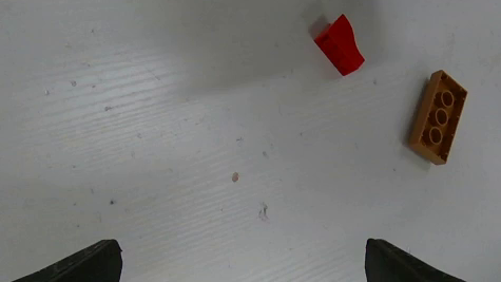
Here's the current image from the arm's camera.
Q1. In the camera's image, would moving the orange-brown brick at x=436, y=116 straight to the left head it toward the red lego at x=340, y=45?
A1. yes

Q2. Name the side of the orange-brown brick at x=436, y=116 where the red lego at x=340, y=45 is, right or left.
A2. left

Q3. Taking image rows numbered from the bottom, is the row of the red lego at x=340, y=45 minus the row of the orange-brown brick at x=436, y=116 negative or positive?
A3. positive

